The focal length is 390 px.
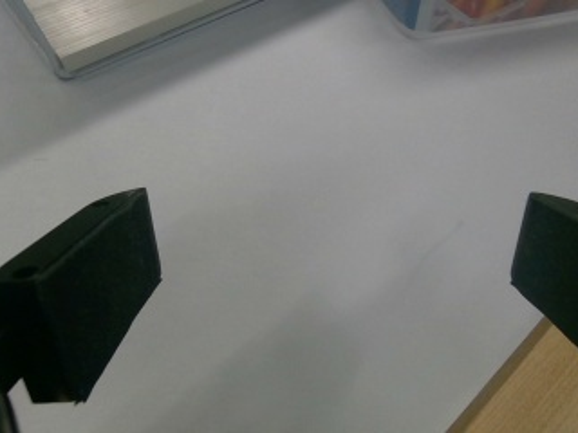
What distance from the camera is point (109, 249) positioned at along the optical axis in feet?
0.263

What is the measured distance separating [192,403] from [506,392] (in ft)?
0.339

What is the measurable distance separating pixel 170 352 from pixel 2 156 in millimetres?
140

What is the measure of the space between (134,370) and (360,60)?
0.198 metres

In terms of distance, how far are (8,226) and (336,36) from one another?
0.673 feet

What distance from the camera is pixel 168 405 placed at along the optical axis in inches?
4.97

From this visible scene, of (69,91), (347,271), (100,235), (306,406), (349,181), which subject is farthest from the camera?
(69,91)

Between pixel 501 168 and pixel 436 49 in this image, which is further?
pixel 436 49

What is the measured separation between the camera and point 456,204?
0.168 metres

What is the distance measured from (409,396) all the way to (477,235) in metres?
0.072

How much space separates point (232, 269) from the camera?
0.154 m

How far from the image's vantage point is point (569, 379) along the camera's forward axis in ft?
0.426

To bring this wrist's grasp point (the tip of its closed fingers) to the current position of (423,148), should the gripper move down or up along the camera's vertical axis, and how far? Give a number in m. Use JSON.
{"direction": "up", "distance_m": 0.040}

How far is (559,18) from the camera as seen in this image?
24.7 cm

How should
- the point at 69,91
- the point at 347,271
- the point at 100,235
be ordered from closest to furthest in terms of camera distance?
the point at 100,235 → the point at 347,271 → the point at 69,91

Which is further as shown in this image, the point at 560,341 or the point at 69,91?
the point at 69,91

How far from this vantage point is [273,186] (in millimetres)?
177

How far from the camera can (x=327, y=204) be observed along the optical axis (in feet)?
0.559

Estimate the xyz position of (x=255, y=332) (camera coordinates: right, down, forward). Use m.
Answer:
(-0.012, 0.041, 0.139)

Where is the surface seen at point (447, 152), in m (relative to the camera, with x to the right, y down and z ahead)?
(0.077, -0.031, 0.186)

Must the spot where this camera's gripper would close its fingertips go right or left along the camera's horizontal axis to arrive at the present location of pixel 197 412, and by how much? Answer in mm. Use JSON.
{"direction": "left", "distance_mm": 45}

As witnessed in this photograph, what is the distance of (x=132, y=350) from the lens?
137 mm

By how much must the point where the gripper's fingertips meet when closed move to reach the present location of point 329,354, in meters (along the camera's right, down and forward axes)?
(-0.002, 0.041, 0.022)

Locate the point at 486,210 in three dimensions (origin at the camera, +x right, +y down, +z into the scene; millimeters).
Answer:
(86, -3, 165)

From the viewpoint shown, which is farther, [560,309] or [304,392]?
[304,392]

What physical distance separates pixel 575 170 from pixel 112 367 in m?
0.212

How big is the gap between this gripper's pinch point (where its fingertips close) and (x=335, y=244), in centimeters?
4.7
